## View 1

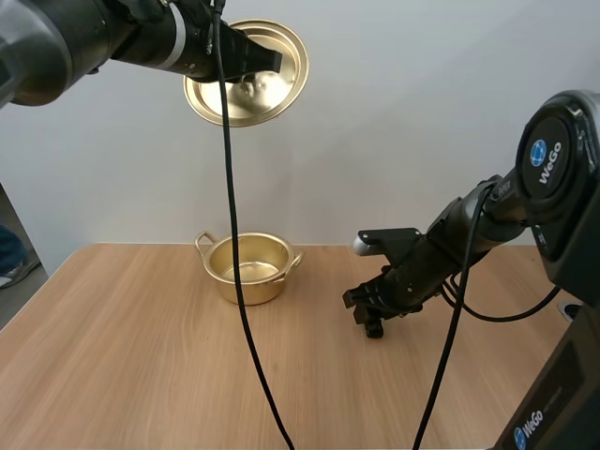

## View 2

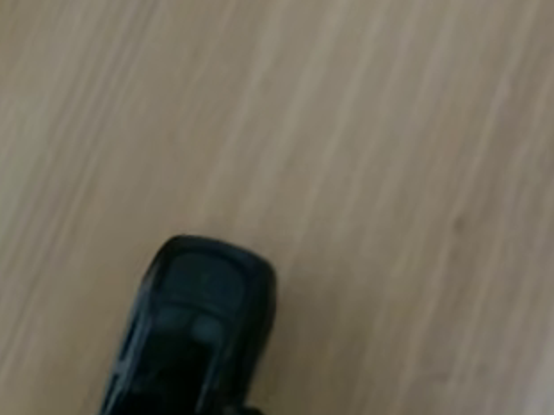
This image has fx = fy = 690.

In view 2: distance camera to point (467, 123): 16 centimetres
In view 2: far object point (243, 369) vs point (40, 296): Point (40, 296)
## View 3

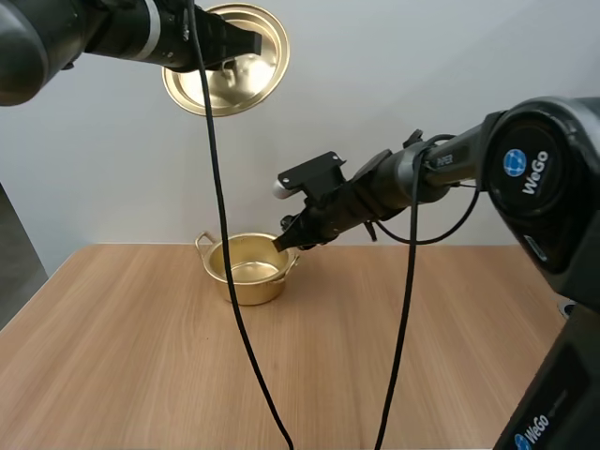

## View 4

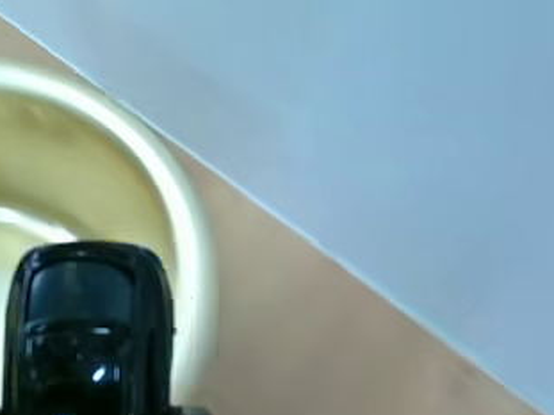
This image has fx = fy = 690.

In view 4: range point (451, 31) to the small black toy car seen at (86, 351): 15 centimetres
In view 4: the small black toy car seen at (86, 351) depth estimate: 11 centimetres
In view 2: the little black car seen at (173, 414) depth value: 13 centimetres
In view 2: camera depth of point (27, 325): 15 centimetres
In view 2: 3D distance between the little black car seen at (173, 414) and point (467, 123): 9 centimetres
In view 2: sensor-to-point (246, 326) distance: 13 centimetres
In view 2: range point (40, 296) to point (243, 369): 5 centimetres
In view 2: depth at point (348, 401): 15 centimetres
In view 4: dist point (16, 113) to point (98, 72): 11 centimetres
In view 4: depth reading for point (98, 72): 33 centimetres
